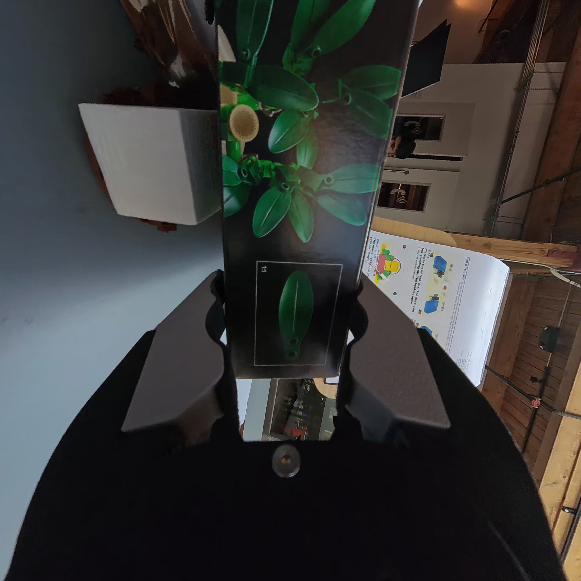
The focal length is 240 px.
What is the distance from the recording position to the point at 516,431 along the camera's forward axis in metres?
3.241

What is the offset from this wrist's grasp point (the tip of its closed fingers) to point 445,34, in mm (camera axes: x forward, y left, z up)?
(1244, -889, 1455)

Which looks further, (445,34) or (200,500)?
(445,34)

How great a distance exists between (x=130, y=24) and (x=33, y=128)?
93 mm

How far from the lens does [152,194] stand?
0.404 ft

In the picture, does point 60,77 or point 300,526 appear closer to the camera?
point 300,526

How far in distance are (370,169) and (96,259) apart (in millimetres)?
162

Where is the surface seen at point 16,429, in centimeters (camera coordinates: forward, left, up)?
(12.6, 14.2, -7.2)

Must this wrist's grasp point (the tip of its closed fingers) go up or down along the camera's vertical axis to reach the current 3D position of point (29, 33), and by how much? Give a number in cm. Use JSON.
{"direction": "up", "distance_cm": 9.8}

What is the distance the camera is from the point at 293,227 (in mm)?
96

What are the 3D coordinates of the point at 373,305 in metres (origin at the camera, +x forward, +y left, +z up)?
(0.101, -0.034, -0.006)

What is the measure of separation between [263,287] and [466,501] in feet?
0.280

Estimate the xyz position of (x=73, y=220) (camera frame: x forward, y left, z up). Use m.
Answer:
(0.134, 0.119, 0.038)

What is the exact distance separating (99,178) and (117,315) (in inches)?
3.48

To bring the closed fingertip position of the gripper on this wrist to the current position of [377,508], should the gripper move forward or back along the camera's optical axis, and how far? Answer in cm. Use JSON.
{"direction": "back", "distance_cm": 10.9}

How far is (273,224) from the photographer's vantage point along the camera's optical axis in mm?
95

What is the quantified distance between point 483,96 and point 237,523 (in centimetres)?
587.0

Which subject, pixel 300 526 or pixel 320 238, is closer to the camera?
pixel 300 526

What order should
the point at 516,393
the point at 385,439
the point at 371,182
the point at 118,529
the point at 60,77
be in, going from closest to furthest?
the point at 118,529
the point at 385,439
the point at 371,182
the point at 60,77
the point at 516,393

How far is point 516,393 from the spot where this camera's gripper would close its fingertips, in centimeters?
470.7

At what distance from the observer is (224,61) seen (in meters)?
0.073

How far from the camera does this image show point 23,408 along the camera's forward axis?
0.418ft

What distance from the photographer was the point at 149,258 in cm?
18.9

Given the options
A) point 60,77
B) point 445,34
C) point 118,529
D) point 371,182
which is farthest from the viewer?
point 445,34

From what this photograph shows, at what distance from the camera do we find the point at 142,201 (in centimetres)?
12.6

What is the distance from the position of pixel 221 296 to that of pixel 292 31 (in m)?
0.101

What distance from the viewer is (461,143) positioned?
13.122 feet
